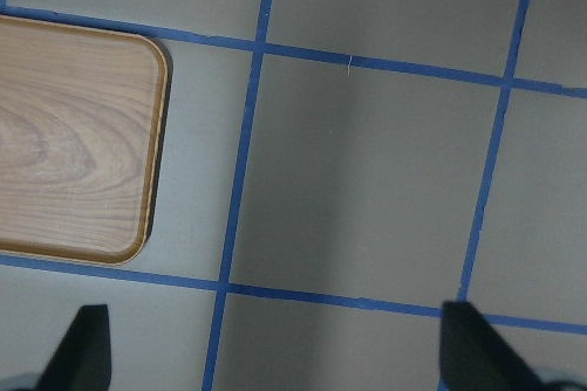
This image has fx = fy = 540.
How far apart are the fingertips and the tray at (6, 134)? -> 417 mm
